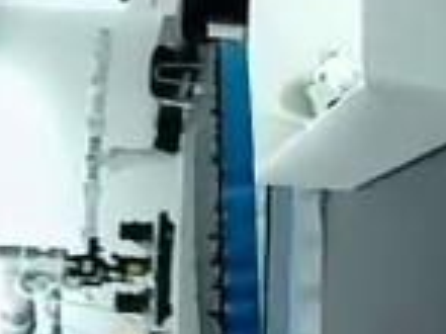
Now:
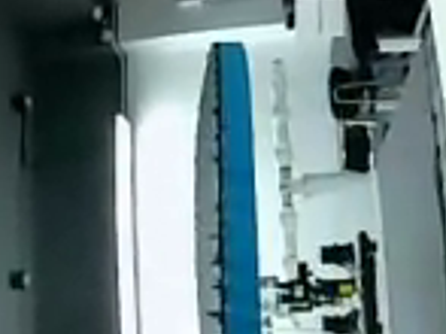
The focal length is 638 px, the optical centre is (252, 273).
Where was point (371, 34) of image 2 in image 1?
[202, 18]
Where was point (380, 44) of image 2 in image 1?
[210, 28]
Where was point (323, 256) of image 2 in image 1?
[121, 232]
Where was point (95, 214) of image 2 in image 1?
out of view
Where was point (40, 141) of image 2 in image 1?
out of view
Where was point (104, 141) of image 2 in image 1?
out of view
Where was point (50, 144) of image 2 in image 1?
out of view
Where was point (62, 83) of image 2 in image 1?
out of view
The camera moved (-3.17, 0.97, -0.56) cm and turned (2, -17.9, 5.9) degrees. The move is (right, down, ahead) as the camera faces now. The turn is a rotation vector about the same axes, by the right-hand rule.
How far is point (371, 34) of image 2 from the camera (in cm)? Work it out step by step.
Same point in image 1: (202, 18)
Lens distortion: too large to triangulate
Depth by eye ≈ 332.9 cm
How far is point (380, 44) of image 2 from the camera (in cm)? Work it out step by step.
Same point in image 1: (210, 28)
Lens distortion: too large to triangulate
Depth by eye ≈ 337.5 cm
